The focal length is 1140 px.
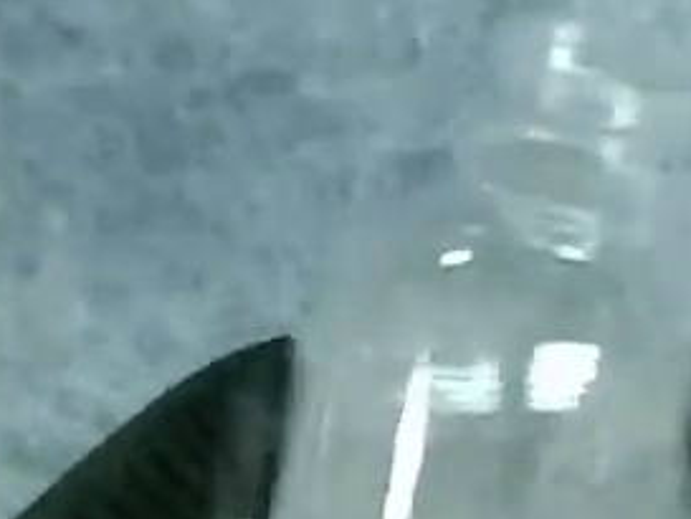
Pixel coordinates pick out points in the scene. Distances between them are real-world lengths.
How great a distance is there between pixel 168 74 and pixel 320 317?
0.03 meters

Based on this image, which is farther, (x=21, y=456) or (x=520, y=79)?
(x=21, y=456)

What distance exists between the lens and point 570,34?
11.2 cm

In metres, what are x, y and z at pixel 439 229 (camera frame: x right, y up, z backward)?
(0.010, 0.003, -0.117)

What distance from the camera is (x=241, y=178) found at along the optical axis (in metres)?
0.12

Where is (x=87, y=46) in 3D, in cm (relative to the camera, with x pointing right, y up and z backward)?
(-2.6, 2.2, -11.8)

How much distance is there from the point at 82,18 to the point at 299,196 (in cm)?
2.9

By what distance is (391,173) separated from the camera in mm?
121

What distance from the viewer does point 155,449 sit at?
10.8 cm

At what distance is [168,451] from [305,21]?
4.3 centimetres

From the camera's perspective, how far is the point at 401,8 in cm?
11.2

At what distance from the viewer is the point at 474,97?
4.57 inches

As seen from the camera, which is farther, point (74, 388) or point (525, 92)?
point (74, 388)

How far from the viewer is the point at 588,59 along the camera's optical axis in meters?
0.11

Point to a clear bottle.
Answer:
[504, 467]

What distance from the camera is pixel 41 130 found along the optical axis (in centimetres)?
12.4
